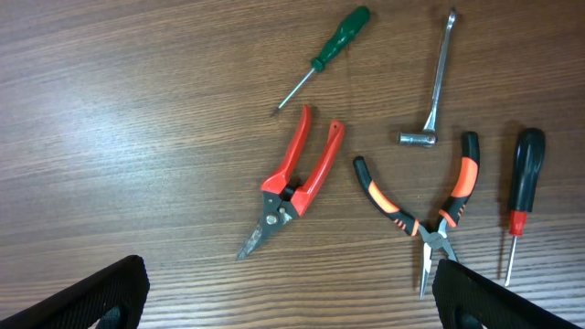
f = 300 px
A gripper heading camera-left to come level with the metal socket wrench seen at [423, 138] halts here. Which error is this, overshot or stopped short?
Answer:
overshot
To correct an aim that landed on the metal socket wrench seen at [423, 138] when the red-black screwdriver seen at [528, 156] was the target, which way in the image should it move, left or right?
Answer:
right
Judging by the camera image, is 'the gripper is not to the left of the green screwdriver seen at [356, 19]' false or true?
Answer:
false
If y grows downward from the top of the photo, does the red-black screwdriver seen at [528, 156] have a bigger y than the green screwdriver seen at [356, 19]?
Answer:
yes
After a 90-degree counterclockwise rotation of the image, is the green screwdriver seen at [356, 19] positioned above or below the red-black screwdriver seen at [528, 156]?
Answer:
below
